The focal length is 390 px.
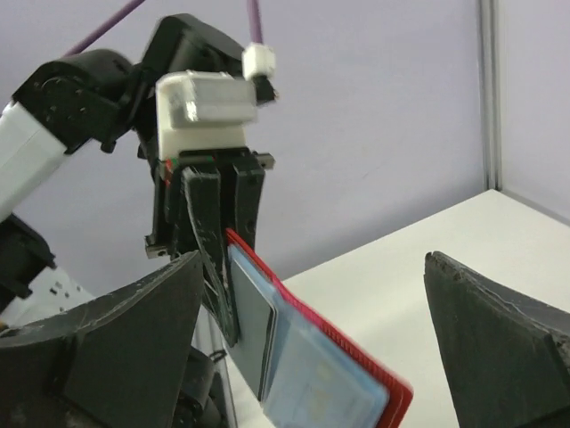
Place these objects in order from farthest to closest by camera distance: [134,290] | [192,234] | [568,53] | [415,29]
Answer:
[415,29] > [568,53] > [192,234] > [134,290]

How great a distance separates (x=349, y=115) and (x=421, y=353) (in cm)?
45.9

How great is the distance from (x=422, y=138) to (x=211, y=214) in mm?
690

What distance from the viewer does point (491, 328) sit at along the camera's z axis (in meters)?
0.088

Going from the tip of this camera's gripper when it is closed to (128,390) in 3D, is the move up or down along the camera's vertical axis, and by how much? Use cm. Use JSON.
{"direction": "down", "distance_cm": 2.4}

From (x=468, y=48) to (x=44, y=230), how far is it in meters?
0.887

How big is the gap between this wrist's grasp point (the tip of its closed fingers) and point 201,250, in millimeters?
128

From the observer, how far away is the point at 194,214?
24.9 cm

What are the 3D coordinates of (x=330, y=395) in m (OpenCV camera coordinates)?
(0.024, 0.093, 0.195)

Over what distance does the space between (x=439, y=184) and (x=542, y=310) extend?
86.4 centimetres

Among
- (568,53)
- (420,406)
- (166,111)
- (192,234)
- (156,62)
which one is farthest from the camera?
(568,53)

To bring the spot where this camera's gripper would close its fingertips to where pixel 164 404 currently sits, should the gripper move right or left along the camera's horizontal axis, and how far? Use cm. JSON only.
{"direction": "left", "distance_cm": 4.6}

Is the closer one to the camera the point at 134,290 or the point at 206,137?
the point at 134,290

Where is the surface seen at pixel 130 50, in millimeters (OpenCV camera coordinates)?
(-242, -258, 627)

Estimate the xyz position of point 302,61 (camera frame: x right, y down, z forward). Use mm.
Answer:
(33, -276, 700)

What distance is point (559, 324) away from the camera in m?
0.074

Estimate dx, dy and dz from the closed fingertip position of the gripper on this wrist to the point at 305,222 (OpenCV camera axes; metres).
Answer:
(0.036, 0.001, 0.692)

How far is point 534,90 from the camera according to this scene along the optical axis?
707mm

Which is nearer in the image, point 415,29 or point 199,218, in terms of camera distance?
point 199,218

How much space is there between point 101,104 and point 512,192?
0.885 metres

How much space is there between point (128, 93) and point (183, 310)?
233 millimetres

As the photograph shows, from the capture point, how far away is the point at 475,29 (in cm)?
75.0

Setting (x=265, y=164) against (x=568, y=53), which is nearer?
(x=265, y=164)

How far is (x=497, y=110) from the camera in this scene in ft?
2.676

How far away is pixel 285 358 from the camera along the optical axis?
22.1 centimetres

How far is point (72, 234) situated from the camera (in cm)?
73.3

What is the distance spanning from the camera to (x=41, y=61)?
0.616 m
